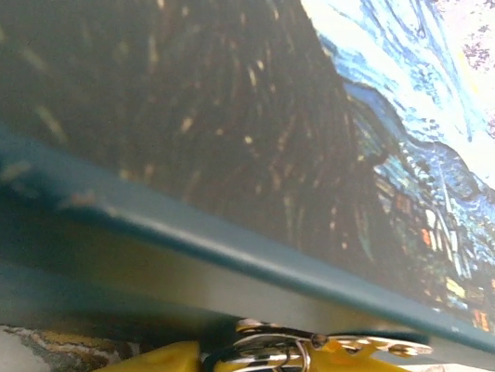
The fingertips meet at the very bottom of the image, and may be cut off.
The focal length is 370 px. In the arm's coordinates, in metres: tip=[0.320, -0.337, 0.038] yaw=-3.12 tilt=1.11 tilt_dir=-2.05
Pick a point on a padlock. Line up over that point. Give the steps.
Padlock: pixel (268, 353)
Spot straight below the gripper: (250, 361)
Gap right in the picture ≈ -0.008 m, after correcting for the viewing angle (in raw pixels, the point is right of the landing spot)
Gap up in the picture ≈ 0.000 m
Picture right, in the arm's axes = (cos(yaw), sin(yaw)) = (cos(-3.12), sin(-3.12)) = (-1.000, -0.022)
Picture up, in the arm's axes = (-sin(yaw), cos(yaw)) = (0.022, -1.000)
Move = gap right × picture right + gap up × picture up = -0.008 × (-1.000, -0.022) + 0.000 × (0.022, -1.000) = (0.008, 0.000) m
New position = tip + move = (0.320, -0.337) + (0.008, 0.000) = (0.328, -0.337) m
Length of the move = √(0.008² + 0.000²) = 0.008 m
Lined up to begin with (within 0.02 m)? 0.008 < 0.02, so yes
